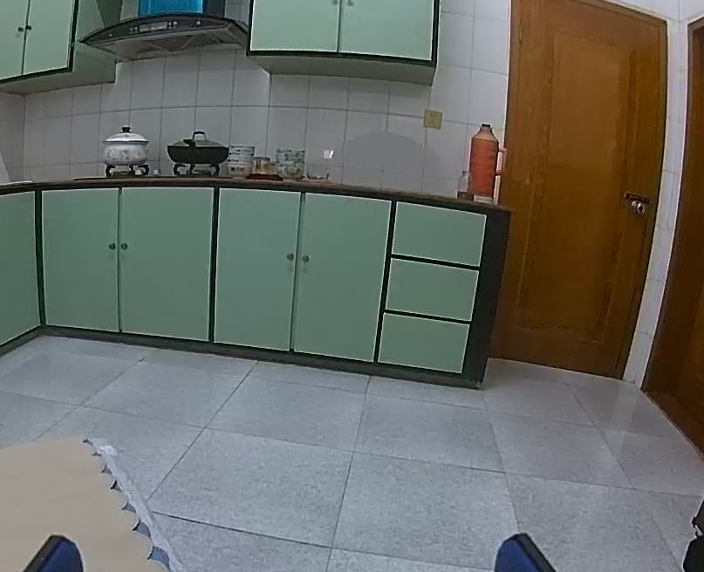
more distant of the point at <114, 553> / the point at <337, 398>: point at <337, 398>
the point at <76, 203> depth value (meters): 2.27
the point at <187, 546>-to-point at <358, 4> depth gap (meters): 1.04
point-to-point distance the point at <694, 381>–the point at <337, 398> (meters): 1.86
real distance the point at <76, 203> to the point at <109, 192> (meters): 0.19
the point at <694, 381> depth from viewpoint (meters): 2.33
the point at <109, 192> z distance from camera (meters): 2.25
